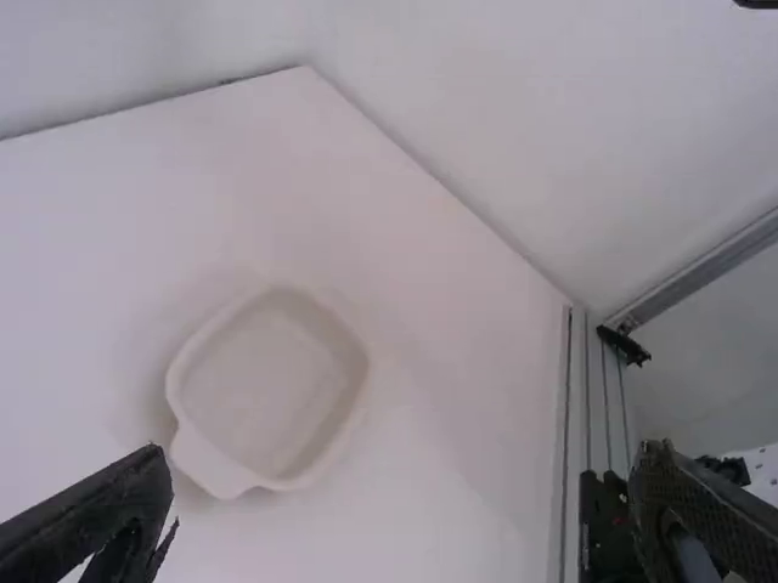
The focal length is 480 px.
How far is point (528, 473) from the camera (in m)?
0.568
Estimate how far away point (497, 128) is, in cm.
84.7
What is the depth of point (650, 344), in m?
0.941
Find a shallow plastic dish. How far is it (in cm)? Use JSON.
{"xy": [265, 385], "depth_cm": 42.3}
